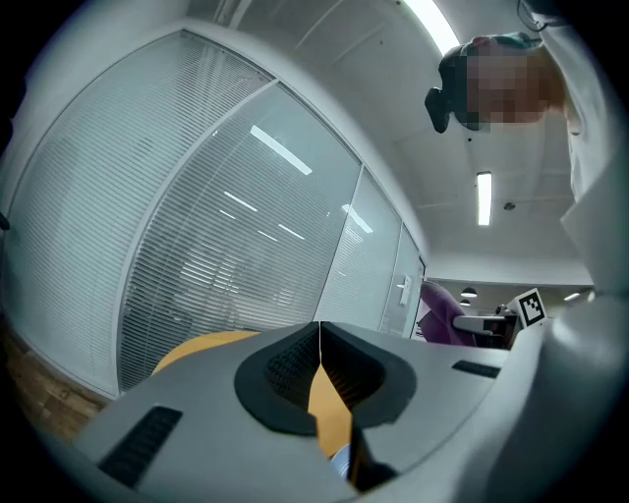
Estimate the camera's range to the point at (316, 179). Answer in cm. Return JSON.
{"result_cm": 100}
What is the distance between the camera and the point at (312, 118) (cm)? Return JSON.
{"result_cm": 96}
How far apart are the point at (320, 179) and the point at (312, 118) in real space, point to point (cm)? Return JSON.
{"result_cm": 55}
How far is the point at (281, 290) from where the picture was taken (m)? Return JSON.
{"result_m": 0.84}
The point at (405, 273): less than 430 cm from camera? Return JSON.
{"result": true}
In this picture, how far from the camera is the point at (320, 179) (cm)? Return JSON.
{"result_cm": 102}
